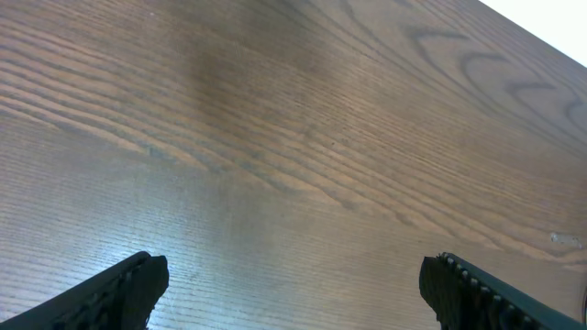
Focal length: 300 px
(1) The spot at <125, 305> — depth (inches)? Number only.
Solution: 3
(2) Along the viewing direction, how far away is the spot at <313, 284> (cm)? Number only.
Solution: 35
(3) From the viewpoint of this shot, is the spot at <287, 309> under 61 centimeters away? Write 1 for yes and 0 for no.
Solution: 1
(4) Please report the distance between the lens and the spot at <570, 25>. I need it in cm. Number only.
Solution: 45
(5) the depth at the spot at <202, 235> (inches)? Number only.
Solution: 12
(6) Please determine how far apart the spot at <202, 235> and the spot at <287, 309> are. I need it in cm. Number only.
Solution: 13
